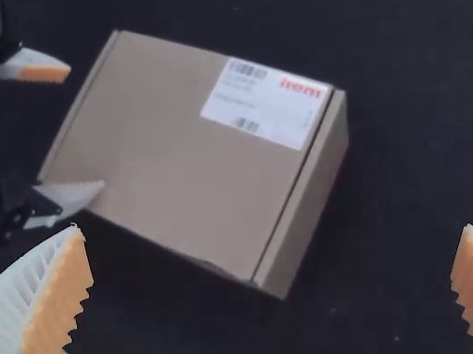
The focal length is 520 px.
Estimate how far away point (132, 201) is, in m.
0.30
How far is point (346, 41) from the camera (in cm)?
42.2
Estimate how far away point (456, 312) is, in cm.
32.7
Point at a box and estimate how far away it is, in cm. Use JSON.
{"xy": [216, 151], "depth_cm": 30.1}
